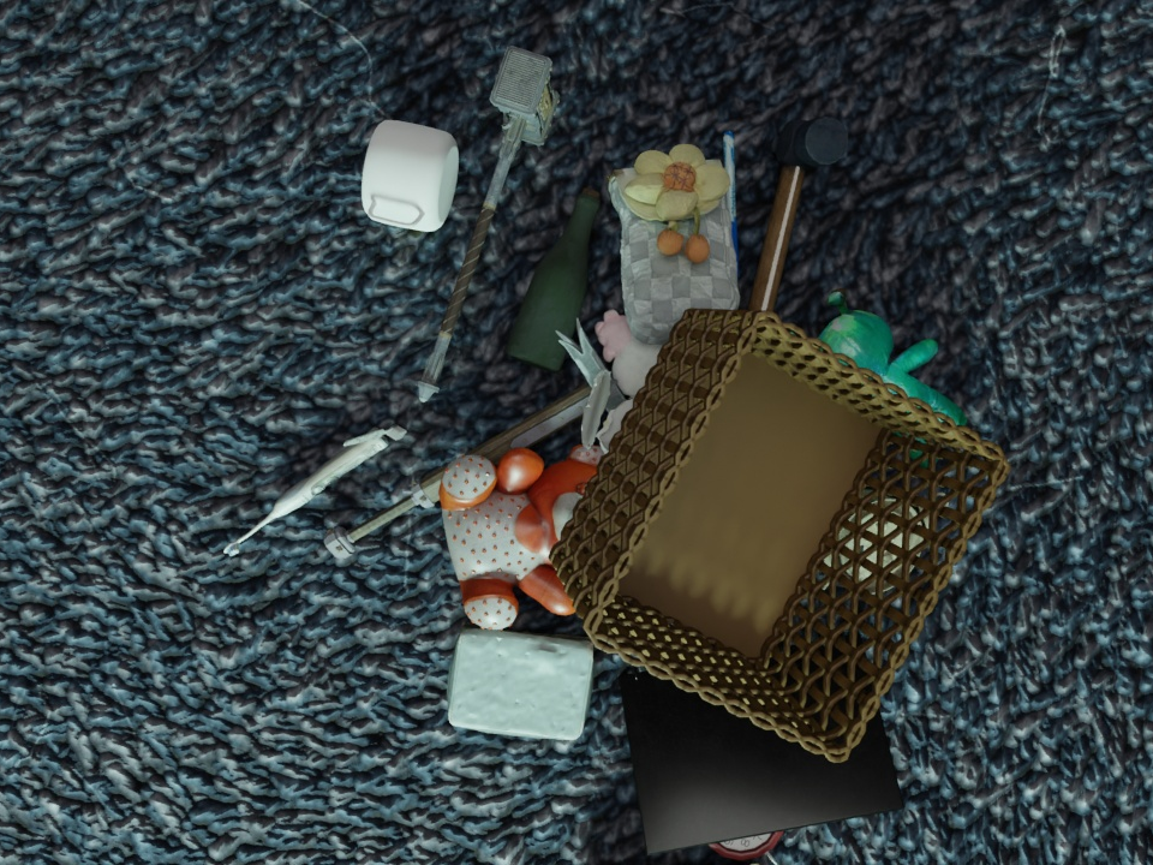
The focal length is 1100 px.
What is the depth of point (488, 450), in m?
1.016
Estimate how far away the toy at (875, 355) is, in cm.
102.9
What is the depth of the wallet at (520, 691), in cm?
102.6
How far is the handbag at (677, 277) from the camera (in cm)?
99.8
